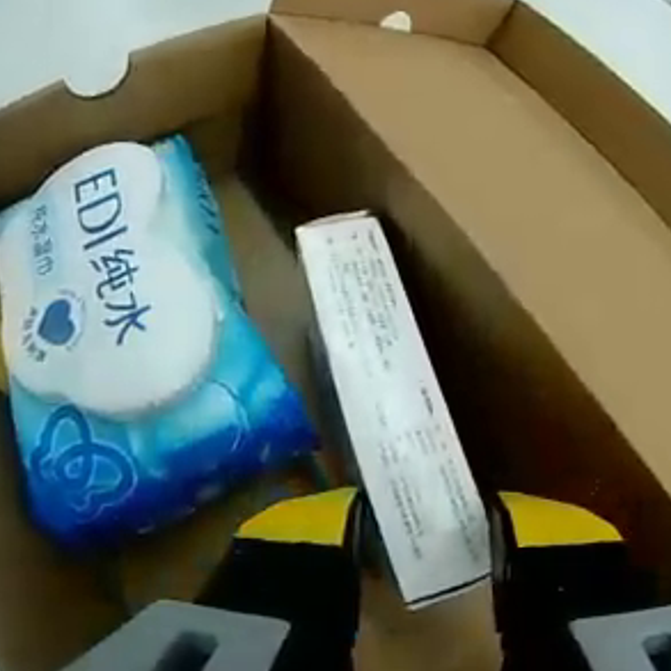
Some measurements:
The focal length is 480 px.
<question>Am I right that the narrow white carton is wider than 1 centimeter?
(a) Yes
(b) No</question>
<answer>a</answer>
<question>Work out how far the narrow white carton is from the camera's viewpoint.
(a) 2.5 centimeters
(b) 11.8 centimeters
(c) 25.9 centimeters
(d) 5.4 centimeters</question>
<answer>b</answer>
